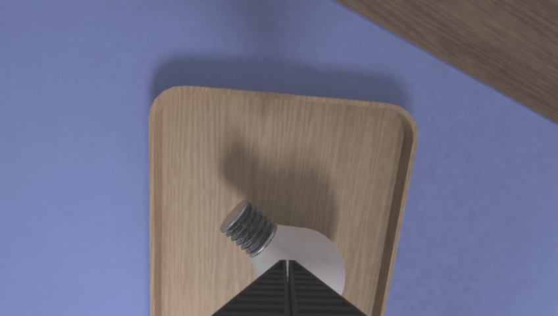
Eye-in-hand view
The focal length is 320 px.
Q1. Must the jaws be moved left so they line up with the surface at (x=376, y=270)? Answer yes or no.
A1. No

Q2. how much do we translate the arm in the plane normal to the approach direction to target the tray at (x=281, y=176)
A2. 0.2 centimetres left / 2.3 centimetres up

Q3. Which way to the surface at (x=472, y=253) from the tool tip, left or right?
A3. Right

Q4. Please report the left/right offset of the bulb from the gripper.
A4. 0.1 centimetres left

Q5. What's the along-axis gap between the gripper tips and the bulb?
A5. 4.1 centimetres

